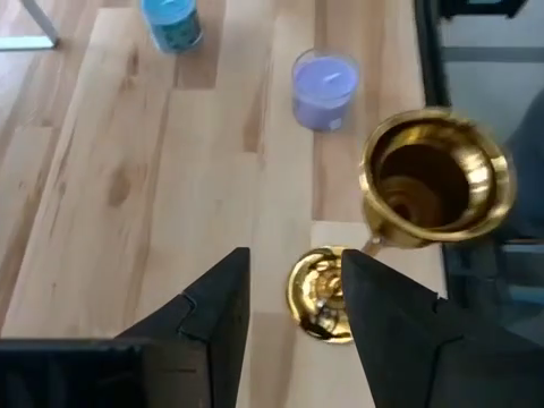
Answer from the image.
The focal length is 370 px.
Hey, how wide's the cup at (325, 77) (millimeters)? 48 mm
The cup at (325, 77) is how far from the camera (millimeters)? 288 mm
